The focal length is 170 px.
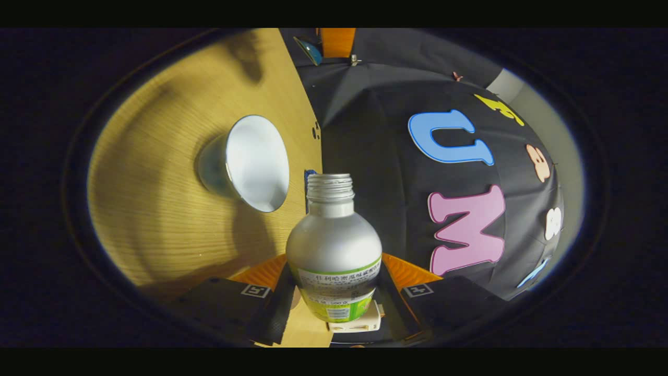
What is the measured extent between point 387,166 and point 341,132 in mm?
293

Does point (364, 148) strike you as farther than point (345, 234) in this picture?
Yes

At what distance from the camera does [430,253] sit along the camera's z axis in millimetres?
442

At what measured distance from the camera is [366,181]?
2.005 feet

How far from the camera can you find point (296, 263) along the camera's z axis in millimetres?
99

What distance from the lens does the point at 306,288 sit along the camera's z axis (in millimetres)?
103

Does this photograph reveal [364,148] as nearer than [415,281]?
No

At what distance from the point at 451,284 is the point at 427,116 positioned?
738mm

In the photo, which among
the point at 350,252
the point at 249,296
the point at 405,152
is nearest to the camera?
the point at 249,296

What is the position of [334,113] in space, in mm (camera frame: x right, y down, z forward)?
(23, -476, 694)

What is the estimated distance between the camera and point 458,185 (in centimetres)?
44.1

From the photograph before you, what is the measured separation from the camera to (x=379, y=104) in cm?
61.6

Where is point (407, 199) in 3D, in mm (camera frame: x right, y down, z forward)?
(255, -18, 521)

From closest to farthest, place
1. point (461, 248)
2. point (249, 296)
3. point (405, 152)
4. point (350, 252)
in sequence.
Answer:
point (249, 296)
point (350, 252)
point (461, 248)
point (405, 152)

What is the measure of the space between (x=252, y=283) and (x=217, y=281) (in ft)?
0.074

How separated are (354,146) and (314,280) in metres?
0.673

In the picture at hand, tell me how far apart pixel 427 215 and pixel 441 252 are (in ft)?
0.467

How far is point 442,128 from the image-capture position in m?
0.502

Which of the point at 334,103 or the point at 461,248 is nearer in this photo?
the point at 461,248

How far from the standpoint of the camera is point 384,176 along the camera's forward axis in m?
0.582

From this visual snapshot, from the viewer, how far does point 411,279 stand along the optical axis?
0.089 meters

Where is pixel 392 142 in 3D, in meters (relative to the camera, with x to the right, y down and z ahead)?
(0.243, -0.270, 0.594)

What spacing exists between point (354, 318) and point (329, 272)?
0.247 feet
